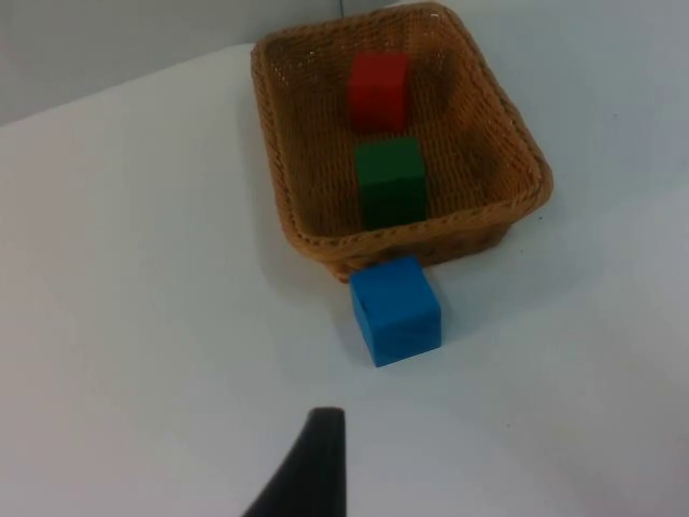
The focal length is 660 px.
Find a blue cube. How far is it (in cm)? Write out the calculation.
Pixel: (393, 298)
Edge pixels: (382, 263), (412, 354)
Span in pixels = √((412 − 382)² + (354 − 263)²) = 96 px
Actual span ≈ 6.6 cm
Depth = focal length × actual span / span in pixels = 660 × 6.6 / 96 = 45.4 cm
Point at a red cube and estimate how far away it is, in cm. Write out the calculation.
Pixel: (377, 92)
Edge pixels: (378, 53), (378, 130)
Span in pixels = 130 − 53 = 77 px
Actual span ≈ 6.7 cm
Depth = focal length × actual span / span in pixels = 660 × 6.7 / 77 = 57.4 cm
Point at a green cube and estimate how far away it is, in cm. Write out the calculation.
Pixel: (391, 169)
Edge pixels: (359, 188), (424, 177)
Span in pixels = √((424 − 359)² + (188 − 177)²) = 66 px
Actual span ≈ 4.9 cm
Depth = focal length × actual span / span in pixels = 660 × 4.9 / 66 = 49.0 cm
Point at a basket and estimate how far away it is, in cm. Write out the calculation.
Pixel: (489, 175)
Edge pixels: (270, 165), (518, 113)
Span in pixels = √((518 − 270)² + (165 − 113)²) = 253 px
Actual span ≈ 19.6 cm
Depth = focal length × actual span / span in pixels = 660 × 19.6 / 253 = 51.1 cm
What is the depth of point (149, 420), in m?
0.45
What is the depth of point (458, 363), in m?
0.45
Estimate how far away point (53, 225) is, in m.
0.58
